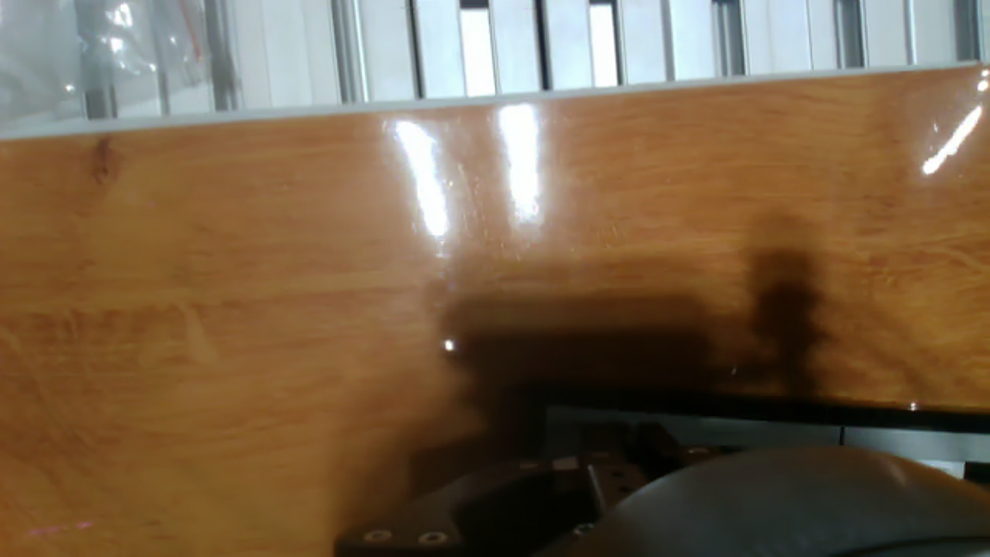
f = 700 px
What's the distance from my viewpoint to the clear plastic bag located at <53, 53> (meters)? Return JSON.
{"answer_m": 0.243}

